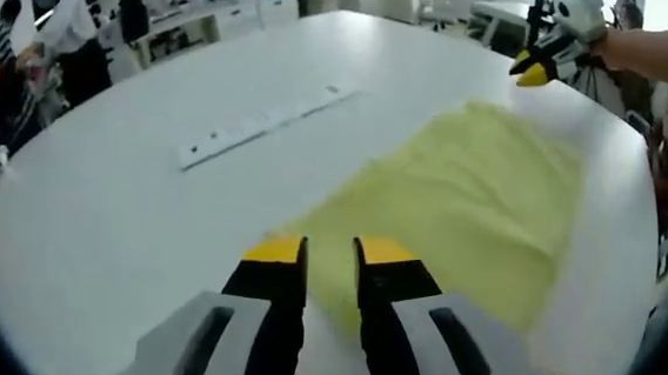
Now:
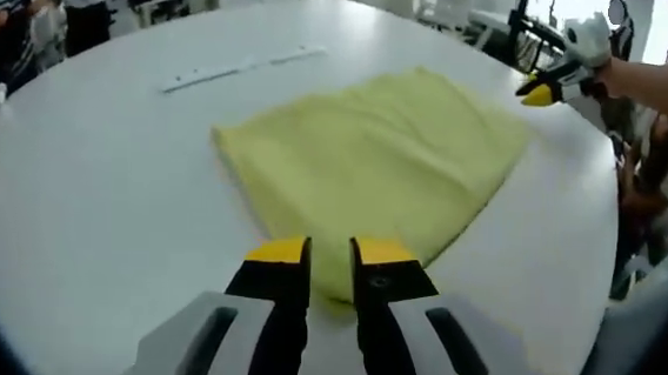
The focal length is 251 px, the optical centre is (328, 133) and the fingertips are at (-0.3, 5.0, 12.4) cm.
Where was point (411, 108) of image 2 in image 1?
[477, 162]
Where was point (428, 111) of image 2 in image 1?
[495, 160]
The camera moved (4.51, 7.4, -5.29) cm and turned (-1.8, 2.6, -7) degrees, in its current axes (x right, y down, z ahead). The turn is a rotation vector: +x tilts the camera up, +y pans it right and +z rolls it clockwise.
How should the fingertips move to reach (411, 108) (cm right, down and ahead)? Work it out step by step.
Match in image 1: (477, 162)
Lens distortion: too large to triangulate
Depth by eye ≈ 29.6 cm
Right of the camera ≈ 10.1 cm
Down from the camera ≈ -3.0 cm
From the fingertips = (right, down, depth) - fingertips = (10.1, -3.0, 29.6) - (-0.3, 5.0, 12.4) = (10.4, -8.0, 17.2) cm
Between the fingers? no
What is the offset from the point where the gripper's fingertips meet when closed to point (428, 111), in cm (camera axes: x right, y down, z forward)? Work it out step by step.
Match in image 1: (495, 160)
Lens distortion: too large to triangulate
Depth by eye ≈ 29.5 cm
Right of the camera ≈ 12.5 cm
Down from the camera ≈ -2.7 cm
From the fingertips = (right, down, depth) - fingertips = (12.5, -2.7, 29.5) - (-0.3, 5.0, 12.4) = (12.8, -7.7, 17.1) cm
Between the fingers? no
